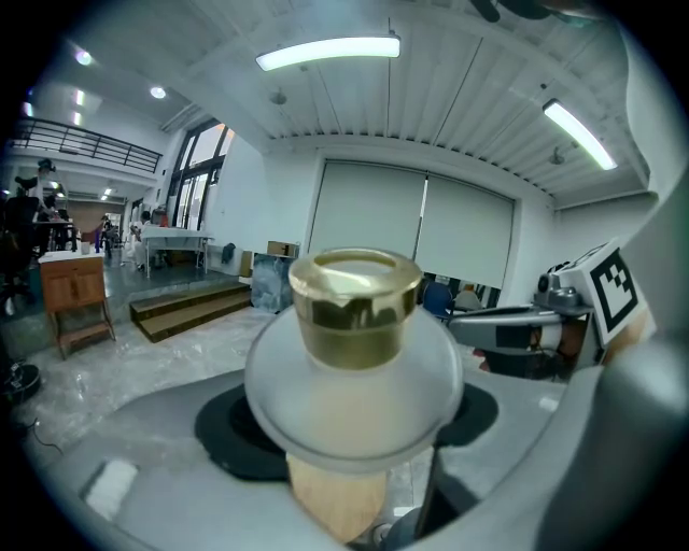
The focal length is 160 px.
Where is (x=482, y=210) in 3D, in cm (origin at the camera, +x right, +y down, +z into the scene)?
(211.8, -108.5, 202.8)

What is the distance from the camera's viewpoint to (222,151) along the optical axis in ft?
8.912

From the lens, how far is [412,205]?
2220mm

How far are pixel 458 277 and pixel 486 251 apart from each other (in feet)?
2.114

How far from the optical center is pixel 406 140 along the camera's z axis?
184.0cm

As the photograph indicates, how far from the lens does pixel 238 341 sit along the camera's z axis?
51.78 inches

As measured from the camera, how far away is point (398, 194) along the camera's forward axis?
2232 millimetres

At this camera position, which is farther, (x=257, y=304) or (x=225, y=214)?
(x=225, y=214)

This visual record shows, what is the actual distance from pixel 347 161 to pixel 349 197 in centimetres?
62.7

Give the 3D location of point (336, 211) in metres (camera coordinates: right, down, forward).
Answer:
(-0.188, -1.049, 2.411)

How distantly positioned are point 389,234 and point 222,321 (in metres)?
2.465

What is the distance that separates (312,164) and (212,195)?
2620 mm

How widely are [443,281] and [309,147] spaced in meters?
2.957

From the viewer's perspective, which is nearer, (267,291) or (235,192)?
(267,291)

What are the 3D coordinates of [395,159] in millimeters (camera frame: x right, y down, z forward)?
(697, -1770, 2048)

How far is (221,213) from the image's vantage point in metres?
2.585

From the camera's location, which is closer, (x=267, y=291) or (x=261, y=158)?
(x=267, y=291)

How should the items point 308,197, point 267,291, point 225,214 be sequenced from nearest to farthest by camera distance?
point 267,291
point 308,197
point 225,214

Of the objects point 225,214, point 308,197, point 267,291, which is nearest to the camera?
point 267,291

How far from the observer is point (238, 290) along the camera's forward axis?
219.9 centimetres

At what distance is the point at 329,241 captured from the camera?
2.486 metres

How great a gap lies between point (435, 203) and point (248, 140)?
3070 millimetres

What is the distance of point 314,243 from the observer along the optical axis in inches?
99.49
